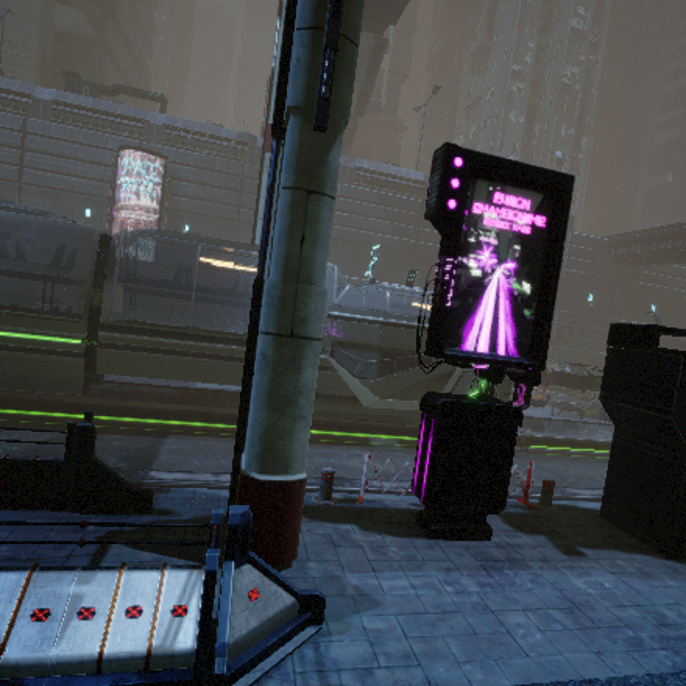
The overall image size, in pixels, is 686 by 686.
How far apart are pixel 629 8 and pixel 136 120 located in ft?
232

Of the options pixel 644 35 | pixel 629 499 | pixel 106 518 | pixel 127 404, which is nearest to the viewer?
pixel 106 518

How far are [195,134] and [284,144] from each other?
28313 mm

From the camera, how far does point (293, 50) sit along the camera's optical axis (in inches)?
241

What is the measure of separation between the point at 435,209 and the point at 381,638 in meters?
5.68

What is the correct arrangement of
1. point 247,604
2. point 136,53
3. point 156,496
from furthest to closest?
point 136,53 > point 156,496 > point 247,604

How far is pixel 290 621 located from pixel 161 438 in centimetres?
1146

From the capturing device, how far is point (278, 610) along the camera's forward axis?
5.00m

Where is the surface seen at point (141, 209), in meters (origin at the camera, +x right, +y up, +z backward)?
(-12.08, 8.05, -31.51)

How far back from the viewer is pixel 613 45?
217 feet

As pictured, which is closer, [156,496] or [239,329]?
[156,496]

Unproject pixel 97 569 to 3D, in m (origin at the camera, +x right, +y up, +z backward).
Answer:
(-2.23, -2.09, -4.72)

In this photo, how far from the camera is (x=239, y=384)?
16034 millimetres

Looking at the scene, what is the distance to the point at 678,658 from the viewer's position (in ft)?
17.4

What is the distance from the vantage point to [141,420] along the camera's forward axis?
16470 millimetres

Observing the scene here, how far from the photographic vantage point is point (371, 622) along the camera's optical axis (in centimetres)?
548

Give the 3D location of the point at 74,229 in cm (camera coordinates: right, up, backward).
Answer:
(-1569, 662, -3091)

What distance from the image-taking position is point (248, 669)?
14.8 ft

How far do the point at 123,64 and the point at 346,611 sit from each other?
5492 cm

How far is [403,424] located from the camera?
18.1 metres

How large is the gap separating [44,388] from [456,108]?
6024 centimetres

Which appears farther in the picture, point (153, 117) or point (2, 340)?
point (153, 117)

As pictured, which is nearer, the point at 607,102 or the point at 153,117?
the point at 153,117
